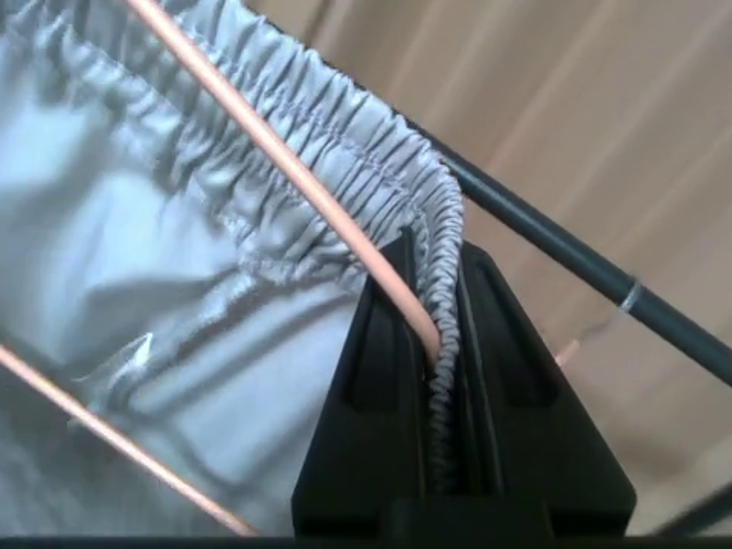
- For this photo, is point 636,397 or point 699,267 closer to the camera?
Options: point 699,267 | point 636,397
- point 699,267
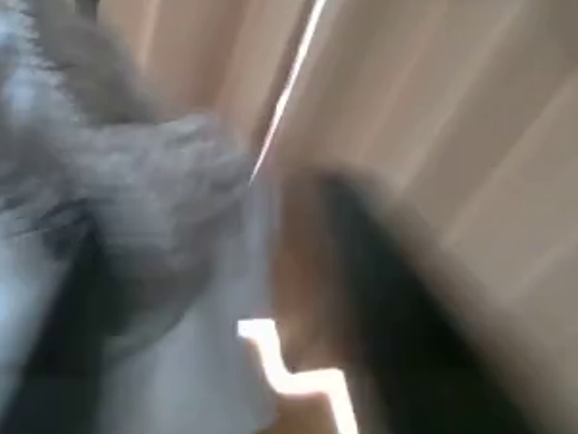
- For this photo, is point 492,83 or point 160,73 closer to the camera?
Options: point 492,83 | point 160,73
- point 492,83
